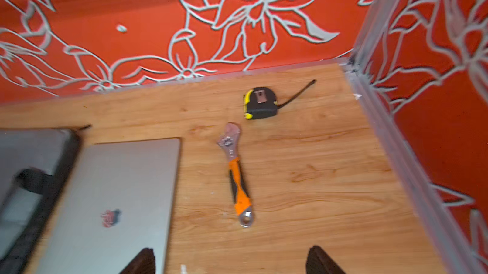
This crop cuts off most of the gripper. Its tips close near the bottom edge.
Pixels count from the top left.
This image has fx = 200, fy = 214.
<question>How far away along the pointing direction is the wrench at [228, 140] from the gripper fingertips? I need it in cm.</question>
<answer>approx. 32.8 centimetres</answer>
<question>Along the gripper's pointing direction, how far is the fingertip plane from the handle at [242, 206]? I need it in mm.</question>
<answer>approx. 213 millimetres</answer>
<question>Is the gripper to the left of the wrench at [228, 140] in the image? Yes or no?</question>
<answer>no</answer>
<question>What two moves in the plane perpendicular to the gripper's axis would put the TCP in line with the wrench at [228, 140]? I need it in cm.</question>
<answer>left: 1.1 centimetres and down: 10.1 centimetres</answer>
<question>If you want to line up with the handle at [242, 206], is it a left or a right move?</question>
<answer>right</answer>
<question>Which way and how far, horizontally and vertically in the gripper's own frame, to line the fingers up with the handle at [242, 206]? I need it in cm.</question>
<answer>right: 1.6 centimetres and down: 16.5 centimetres</answer>
